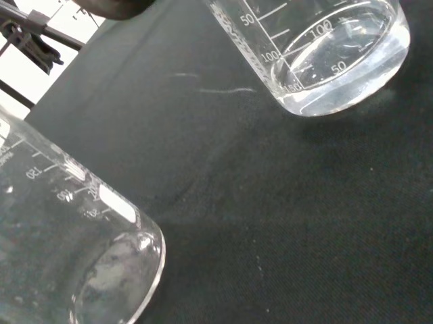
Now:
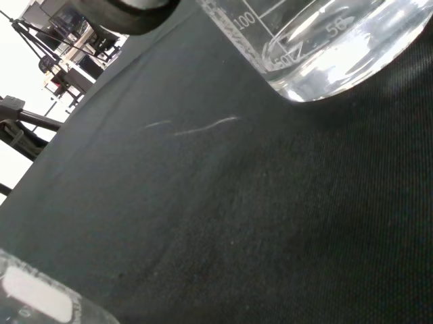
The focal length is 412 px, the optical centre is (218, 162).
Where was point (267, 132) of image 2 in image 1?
[275, 110]
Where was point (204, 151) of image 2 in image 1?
[225, 113]
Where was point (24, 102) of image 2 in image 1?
[48, 18]
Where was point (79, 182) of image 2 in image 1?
[111, 112]
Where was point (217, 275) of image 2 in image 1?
[228, 207]
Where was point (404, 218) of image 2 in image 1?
[346, 190]
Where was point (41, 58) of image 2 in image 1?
out of view
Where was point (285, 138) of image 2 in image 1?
[286, 118]
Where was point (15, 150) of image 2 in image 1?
[23, 54]
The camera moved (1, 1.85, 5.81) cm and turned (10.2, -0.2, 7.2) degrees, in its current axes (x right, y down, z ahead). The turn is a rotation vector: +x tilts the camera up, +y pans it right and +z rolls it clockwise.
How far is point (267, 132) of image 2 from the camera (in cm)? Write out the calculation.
Match in image 1: (275, 110)
Lens distortion: small
Without the rotation = (275, 110) rotated by (-10.2, 0.2, -7.2) degrees = (274, 177)
Shift in y = 177 - 132 = 45 px
Pixels from centre = 177 - 162 = 15 px
Depth = (focal length * move down - pixels from centre * move ahead) / shift = (412 * 1.85 - 15 * 5.81) / 45 = (762.2 - 87.15) / 45 = 675.05 / 45 = 15.0 cm
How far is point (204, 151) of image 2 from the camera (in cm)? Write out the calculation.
Match in image 1: (225, 113)
Lens distortion: small
Without the rotation = (225, 113) rotated by (-10.2, 0.2, -7.2) degrees = (225, 186)
Shift in y = 186 - 151 = 35 px
Pixels from centre = 186 - 162 = 24 px
Depth = (focal length * move down - pixels from centre * move ahead) / shift = (412 * 1.85 - 24 * 5.81) / 35 = (762.2 - 139.44) / 35 = 622.76 / 35 = 17.8 cm
